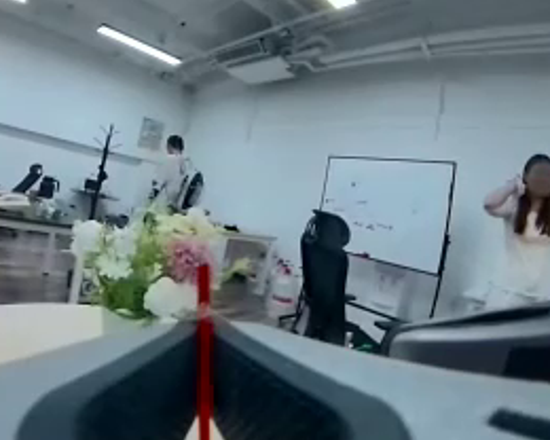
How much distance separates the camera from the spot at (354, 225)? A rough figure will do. 2.9 m
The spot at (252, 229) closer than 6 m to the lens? Yes
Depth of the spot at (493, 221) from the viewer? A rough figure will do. 2.6 m
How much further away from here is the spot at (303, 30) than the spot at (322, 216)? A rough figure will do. 1.7 m
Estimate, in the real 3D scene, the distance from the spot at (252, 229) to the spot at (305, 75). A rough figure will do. 2.2 m
